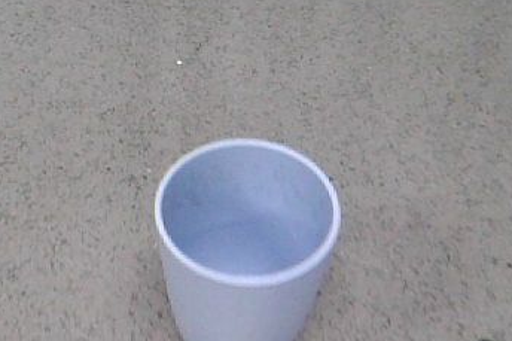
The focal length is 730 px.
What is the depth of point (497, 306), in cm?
40.2
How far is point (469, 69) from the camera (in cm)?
53.0
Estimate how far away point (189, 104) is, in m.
0.501
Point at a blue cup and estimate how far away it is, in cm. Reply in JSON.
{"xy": [247, 255], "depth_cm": 37.5}
